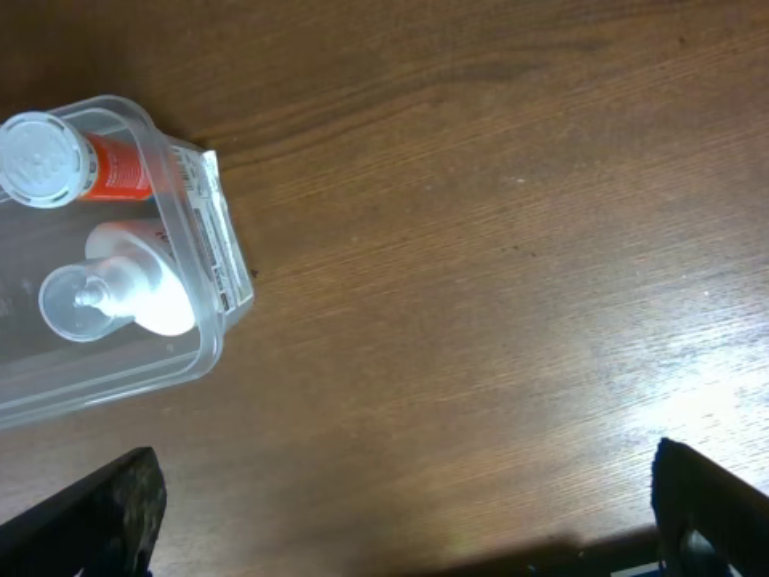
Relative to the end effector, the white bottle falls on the left.
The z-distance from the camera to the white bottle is 206 mm.
